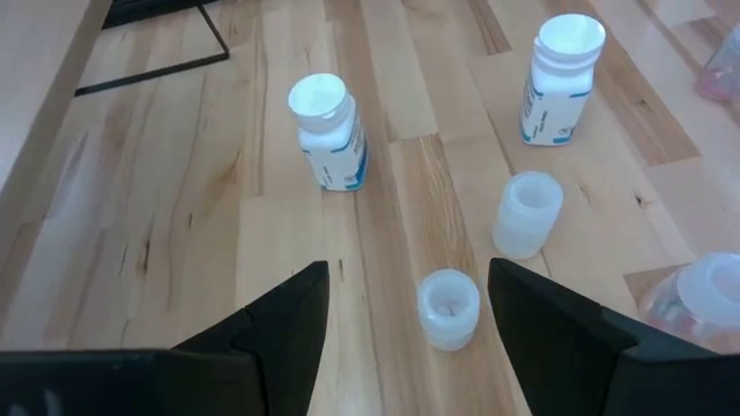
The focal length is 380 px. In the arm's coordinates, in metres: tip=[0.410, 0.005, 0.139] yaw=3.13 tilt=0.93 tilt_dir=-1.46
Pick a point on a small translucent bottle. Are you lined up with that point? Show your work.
Small translucent bottle: at (530, 206)
Spot straight below the gripper: (430, 368)
Gap right in the image: about 0.064 m
Gap up in the image: about 0.073 m
Image right, in the arm's axes = (cos(yaw), sin(yaw)) = (cos(3.13), sin(3.13)) = (-1.000, 0.012)
Image up, in the arm's axes = (-sin(yaw), cos(yaw)) = (-0.012, -1.000)
Move = gap right * image right + gap up * image up = 0.064 * (-1.000, 0.012) + 0.073 * (-0.012, -1.000) = (-0.065, -0.072) m
Target = tip + move = (0.410, 0.005) + (-0.065, -0.072) = (0.345, -0.067) m
Distance to move = sqrt((-0.065)^2 + (-0.072)^2) = 0.097 m
Lined up (within 0.02 m)? 0.097 >= 0.02, so no
